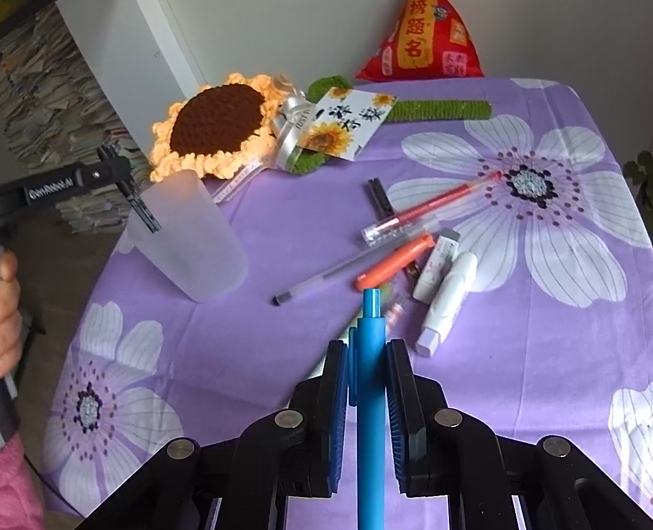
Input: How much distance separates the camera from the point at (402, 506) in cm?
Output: 17.5
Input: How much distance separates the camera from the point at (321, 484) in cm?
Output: 7.0
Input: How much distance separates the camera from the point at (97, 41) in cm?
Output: 55.4
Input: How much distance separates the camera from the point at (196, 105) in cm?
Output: 38.0
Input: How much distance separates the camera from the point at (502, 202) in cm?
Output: 28.0
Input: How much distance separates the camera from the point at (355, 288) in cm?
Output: 27.5
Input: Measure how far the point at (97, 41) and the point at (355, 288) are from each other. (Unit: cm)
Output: 79.8
